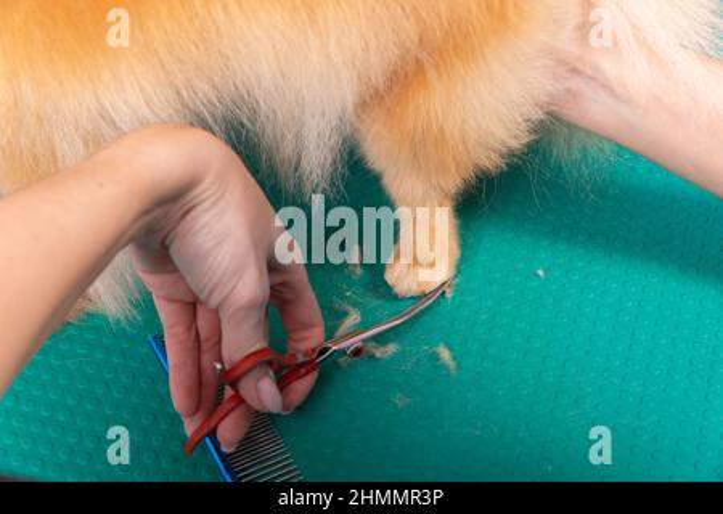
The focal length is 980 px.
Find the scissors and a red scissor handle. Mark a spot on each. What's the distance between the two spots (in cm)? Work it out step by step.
Scissors: pixel (302, 362), depth ≈ 52.8 cm
Red scissor handle: pixel (236, 397), depth ≈ 51.6 cm
Difference across the image ≈ 3.8 cm
Depth difference = 52.8 - 51.6 = 1.2 cm
Straight-line distance = sqrt(difference across the image^2 + depth difference^2) = sqrt(3.8^2 + 1.2^2) = 4.0 cm
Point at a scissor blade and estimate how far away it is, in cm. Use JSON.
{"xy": [391, 322], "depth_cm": 56.8}
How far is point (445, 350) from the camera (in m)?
0.576
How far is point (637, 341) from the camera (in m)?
0.578
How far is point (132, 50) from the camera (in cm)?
45.0
